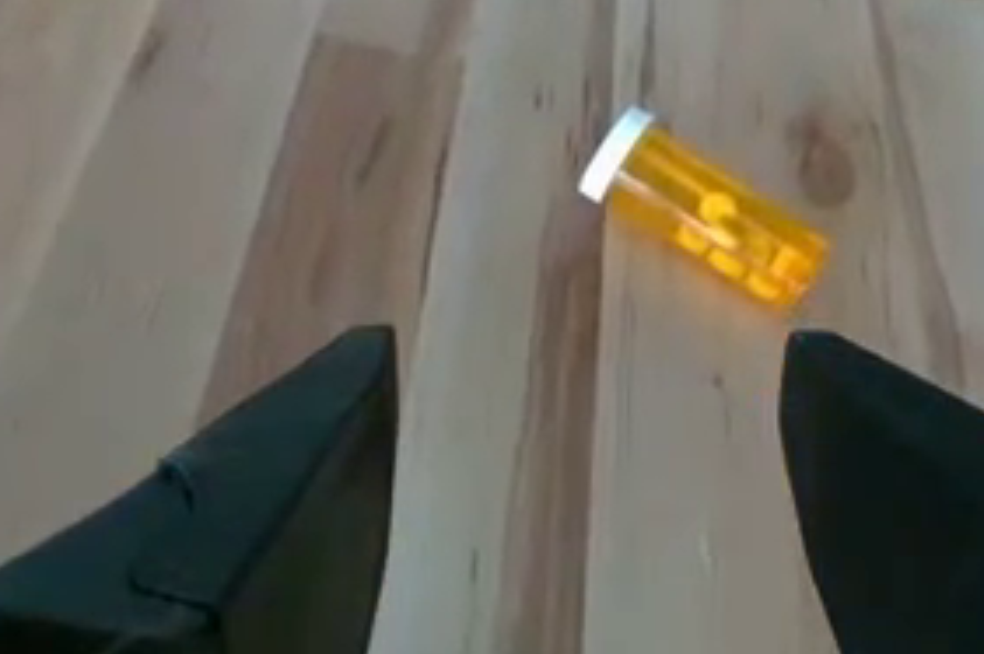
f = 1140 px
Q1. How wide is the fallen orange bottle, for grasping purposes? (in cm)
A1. 2.4 cm

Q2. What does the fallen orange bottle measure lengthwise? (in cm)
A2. 6.6 cm

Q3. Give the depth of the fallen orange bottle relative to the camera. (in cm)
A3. 29.8 cm

